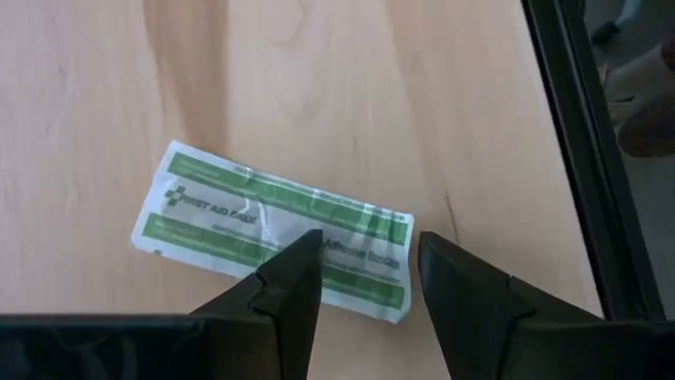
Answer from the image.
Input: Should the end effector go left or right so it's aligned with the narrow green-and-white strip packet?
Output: Left.
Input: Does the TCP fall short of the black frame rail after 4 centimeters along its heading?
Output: No.
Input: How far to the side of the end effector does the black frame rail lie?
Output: 7.7 centimeters to the right.
